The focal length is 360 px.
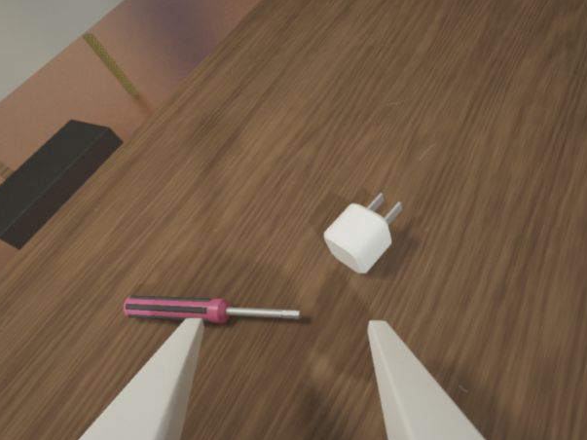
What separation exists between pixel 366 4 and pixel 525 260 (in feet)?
1.07

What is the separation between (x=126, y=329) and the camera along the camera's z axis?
23.6cm

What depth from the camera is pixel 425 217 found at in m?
0.21

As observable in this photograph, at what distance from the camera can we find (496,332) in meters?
0.16

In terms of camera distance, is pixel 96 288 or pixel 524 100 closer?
pixel 524 100

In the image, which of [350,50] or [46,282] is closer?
[46,282]

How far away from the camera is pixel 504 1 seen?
301mm

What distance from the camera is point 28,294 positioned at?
0.29 meters

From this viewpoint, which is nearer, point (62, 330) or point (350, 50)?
point (62, 330)

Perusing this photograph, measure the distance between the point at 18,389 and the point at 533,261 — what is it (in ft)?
1.06

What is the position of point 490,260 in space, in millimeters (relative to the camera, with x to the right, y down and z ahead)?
(99, 20, 182)

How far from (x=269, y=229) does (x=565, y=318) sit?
6.47 inches

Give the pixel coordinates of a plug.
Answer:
(360, 235)

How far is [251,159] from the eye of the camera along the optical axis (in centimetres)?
29.5

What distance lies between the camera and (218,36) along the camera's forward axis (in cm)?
254.1

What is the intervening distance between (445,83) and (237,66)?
0.23 metres

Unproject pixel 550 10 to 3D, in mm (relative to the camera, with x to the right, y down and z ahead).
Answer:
(197, -161, 275)

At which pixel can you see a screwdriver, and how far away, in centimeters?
[195, 309], 20.8 centimeters

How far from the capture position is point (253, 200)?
0.27 meters
